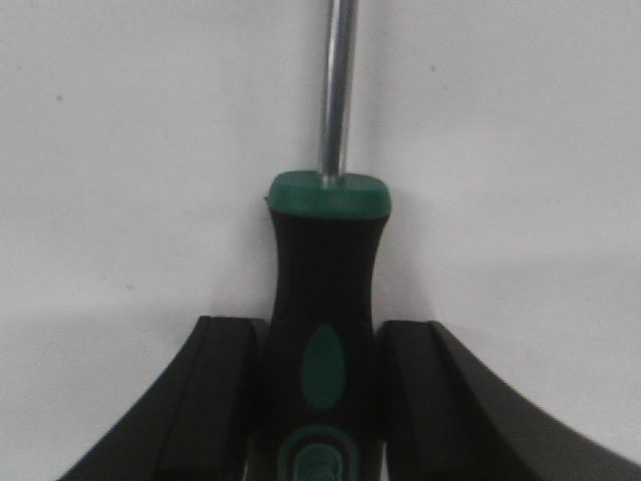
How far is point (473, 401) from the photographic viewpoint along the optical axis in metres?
0.08

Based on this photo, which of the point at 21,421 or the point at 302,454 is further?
the point at 21,421

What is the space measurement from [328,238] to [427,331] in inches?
1.19

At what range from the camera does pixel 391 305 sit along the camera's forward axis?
0.12 metres

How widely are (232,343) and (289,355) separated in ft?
0.04

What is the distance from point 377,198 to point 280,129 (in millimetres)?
29

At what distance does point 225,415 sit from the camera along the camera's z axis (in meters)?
0.08

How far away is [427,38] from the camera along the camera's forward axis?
10.3 cm

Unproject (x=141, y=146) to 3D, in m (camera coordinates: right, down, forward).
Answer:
(-0.039, -0.017, 0.110)

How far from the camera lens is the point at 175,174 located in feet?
0.37

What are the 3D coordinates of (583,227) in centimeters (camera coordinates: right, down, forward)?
(6.0, 0.1, 11.4)

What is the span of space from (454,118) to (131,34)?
7.0 centimetres

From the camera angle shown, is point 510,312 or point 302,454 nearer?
point 302,454

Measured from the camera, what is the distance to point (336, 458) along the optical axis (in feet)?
0.32

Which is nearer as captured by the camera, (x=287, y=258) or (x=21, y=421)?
(x=287, y=258)

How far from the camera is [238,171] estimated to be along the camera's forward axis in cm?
11.1

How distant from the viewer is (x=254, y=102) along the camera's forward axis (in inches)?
4.23

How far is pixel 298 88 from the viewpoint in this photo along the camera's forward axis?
10.7cm

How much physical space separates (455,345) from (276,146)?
0.183ft

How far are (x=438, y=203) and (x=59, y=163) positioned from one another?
0.09 m

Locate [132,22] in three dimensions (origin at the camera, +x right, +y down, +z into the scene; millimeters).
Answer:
(-38, -42, 102)
